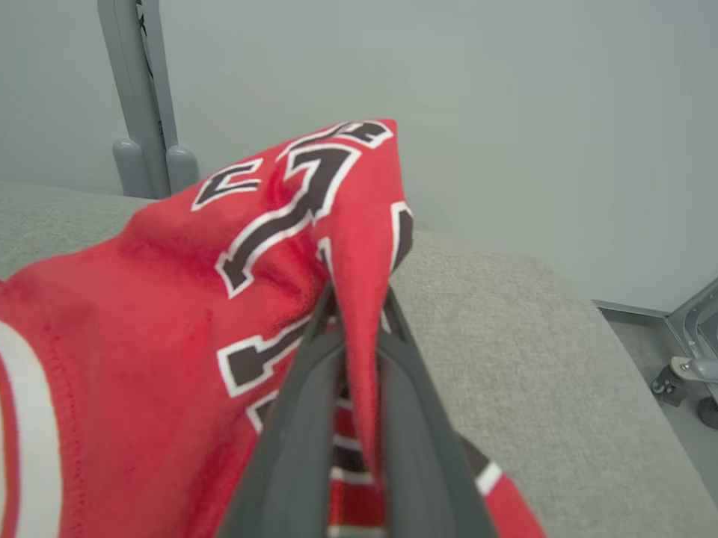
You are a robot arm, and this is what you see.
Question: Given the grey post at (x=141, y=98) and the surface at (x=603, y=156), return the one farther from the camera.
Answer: surface at (x=603, y=156)

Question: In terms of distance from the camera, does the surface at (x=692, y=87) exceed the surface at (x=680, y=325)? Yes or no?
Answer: No

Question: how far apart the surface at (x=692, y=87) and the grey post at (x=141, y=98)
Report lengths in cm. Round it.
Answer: 69

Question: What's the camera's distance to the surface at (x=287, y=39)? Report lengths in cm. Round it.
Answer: 40

